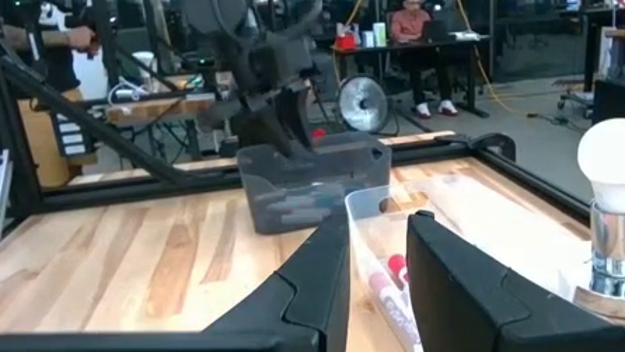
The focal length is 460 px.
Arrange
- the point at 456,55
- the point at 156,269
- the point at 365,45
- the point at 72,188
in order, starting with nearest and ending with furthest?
the point at 156,269 → the point at 72,188 → the point at 365,45 → the point at 456,55

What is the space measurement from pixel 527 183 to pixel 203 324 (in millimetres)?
471

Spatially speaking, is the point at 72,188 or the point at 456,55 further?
the point at 456,55

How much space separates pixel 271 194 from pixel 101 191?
1.137 ft

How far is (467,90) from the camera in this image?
4.116 meters

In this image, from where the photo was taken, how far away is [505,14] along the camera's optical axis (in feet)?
13.465

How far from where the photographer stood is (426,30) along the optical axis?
140.69 inches

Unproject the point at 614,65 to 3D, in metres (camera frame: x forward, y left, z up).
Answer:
(3.231, -2.271, 0.831)

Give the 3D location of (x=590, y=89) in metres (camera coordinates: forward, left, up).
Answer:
(4.086, -2.626, 0.819)

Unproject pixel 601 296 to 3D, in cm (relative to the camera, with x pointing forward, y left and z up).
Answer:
(36.0, -23.7, -9.9)

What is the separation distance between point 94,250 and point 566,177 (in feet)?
8.751

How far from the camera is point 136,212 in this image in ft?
2.283

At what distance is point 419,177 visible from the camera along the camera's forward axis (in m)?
0.714

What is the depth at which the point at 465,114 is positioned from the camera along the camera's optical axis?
4176 mm

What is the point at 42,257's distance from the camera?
58.4cm

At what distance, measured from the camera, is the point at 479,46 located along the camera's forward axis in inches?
163.75

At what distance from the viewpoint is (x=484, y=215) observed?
56.5cm

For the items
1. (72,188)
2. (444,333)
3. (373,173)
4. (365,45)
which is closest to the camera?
(444,333)

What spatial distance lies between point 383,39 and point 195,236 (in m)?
3.242

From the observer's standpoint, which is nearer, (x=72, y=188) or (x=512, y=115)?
(x=72, y=188)

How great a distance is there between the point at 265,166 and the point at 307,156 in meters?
0.052

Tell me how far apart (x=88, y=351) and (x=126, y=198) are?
759mm
